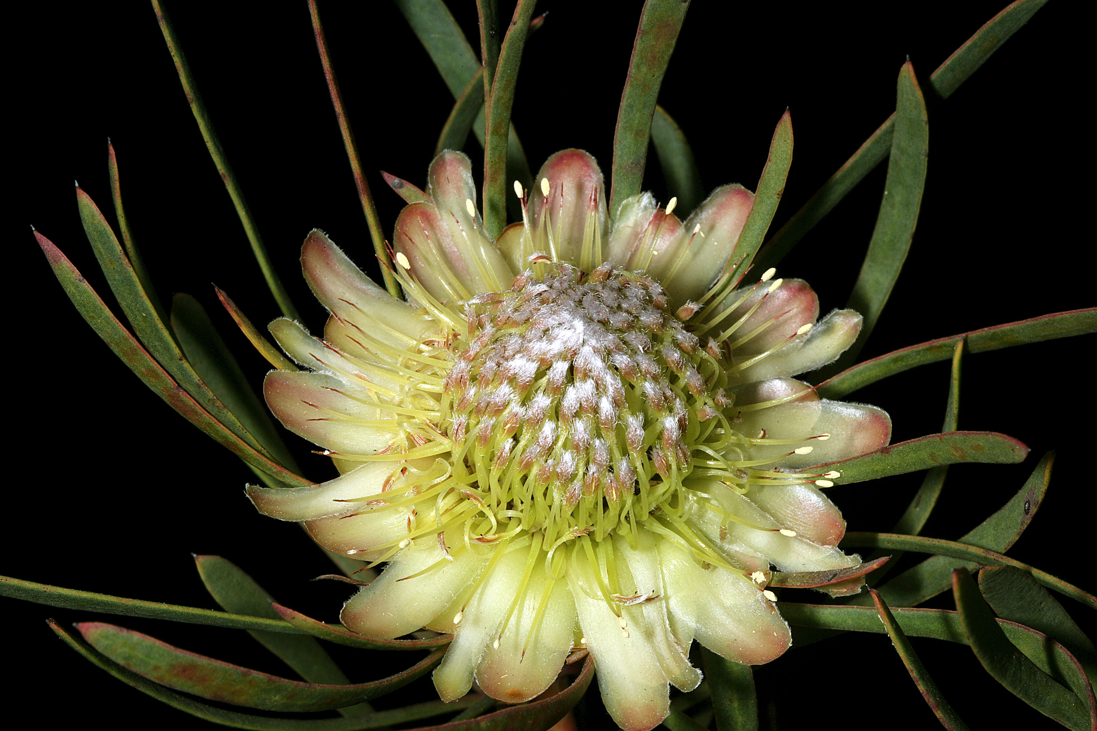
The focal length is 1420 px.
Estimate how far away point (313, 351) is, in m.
0.119
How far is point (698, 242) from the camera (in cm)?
12.4
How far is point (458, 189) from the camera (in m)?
0.122
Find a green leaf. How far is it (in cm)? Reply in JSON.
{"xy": [254, 719], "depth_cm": 10.3}
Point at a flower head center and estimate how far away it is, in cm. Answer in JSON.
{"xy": [579, 400], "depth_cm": 10.8}
